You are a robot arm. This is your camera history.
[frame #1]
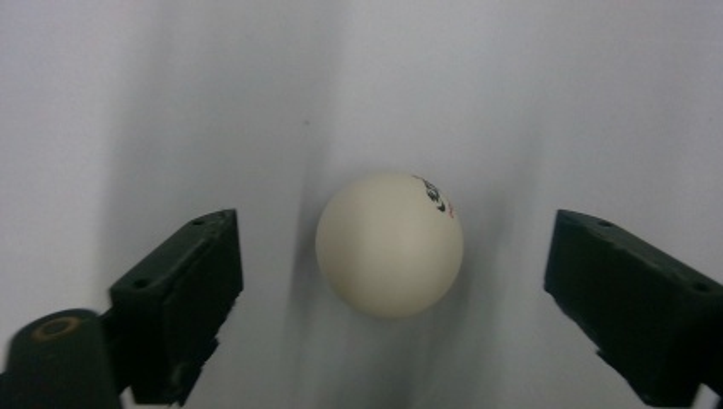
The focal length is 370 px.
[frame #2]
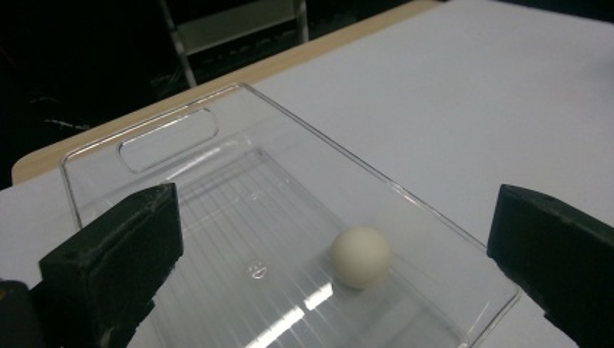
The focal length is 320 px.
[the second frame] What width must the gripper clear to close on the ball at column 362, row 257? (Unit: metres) 0.039 m or so.
